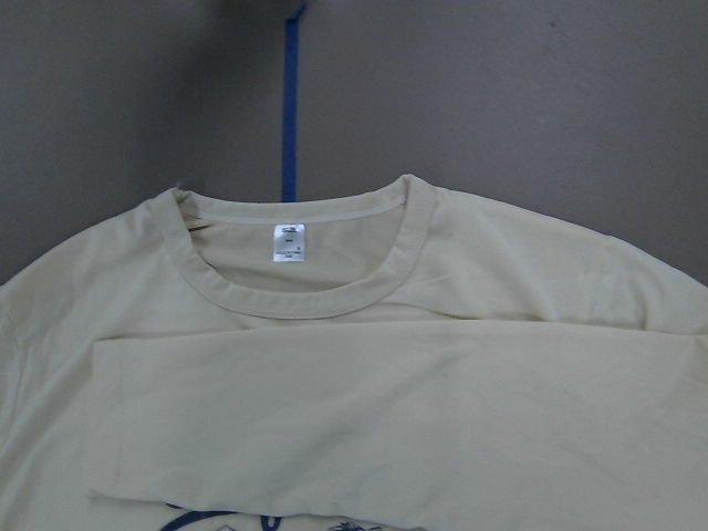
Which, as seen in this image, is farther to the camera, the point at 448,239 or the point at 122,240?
the point at 122,240

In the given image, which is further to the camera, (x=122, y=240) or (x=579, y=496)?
(x=122, y=240)

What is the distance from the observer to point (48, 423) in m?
0.342

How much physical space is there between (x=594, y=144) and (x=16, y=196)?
1.352ft

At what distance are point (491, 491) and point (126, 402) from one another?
0.238m

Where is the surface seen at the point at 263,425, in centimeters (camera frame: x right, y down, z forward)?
(-5.8, 10.2, 32.4)

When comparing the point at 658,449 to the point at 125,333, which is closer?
the point at 658,449

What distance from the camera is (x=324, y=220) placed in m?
0.347

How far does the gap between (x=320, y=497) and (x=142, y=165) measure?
0.848ft

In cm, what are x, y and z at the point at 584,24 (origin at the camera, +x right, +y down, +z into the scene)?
(15.8, -16.5, 35.2)

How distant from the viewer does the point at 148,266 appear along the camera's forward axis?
355mm

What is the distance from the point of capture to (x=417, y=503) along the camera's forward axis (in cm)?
30.3

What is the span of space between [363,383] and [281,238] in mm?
111

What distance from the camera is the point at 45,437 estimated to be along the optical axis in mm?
340

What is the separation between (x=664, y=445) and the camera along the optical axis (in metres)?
0.289

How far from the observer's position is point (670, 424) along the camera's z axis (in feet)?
0.956

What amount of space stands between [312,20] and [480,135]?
0.497 feet

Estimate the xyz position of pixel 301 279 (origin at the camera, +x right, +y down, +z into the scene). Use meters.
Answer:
(-0.036, 0.010, 0.341)

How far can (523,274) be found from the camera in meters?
0.323

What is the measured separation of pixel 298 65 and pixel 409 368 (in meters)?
0.229

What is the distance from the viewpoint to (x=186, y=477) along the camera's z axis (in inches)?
12.73
